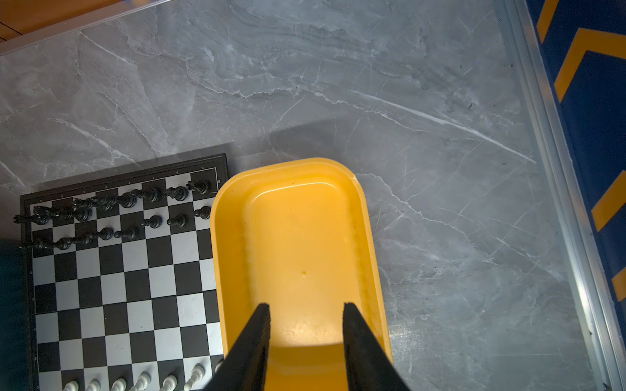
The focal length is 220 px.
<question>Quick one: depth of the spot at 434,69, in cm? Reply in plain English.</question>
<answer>The spot at 434,69 appears at a camera distance of 28.0 cm.</answer>
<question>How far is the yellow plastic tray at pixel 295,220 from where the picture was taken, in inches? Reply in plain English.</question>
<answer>From the lens, the yellow plastic tray at pixel 295,220 is about 11.2 in away.</answer>
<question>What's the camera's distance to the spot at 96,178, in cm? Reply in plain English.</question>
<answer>Measured from the camera, the spot at 96,178 is 32.9 cm away.</answer>
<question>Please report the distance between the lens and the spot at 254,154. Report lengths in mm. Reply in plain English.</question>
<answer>The distance between the lens and the spot at 254,154 is 301 mm.</answer>
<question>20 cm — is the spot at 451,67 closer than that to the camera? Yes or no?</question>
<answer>No</answer>
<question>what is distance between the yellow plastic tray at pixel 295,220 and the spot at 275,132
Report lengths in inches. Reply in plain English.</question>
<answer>The straight-line distance between the yellow plastic tray at pixel 295,220 and the spot at 275,132 is 4.5 in.</answer>
